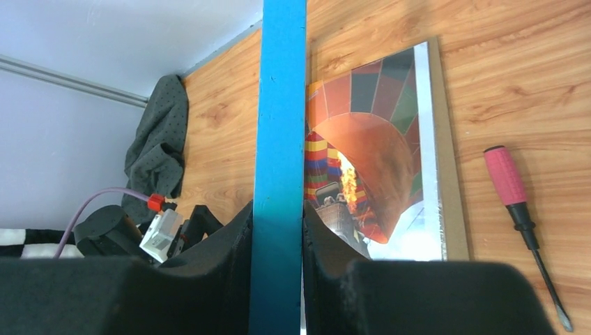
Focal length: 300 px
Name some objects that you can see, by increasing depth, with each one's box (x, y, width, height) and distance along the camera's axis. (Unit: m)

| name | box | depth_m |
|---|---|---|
| red screwdriver | [484, 145, 90, 187] | 0.269 |
| hot air balloon puzzle | [305, 42, 141, 218] | 0.386 |
| dark gray cloth | [122, 75, 66, 149] | 0.733 |

